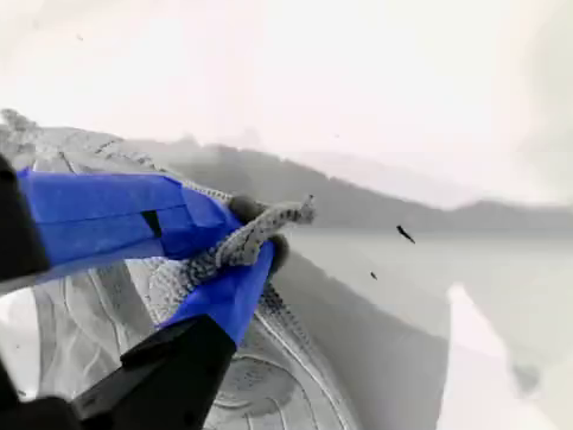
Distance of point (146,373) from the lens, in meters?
About 0.089 meters.
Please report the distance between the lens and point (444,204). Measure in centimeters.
About 16.2 centimeters.
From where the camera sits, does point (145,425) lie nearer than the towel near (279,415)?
Yes.
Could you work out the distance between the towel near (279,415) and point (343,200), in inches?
About 2.9 inches.
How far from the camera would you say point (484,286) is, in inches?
About 6.2 inches.
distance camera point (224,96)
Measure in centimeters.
About 20.7 centimeters.
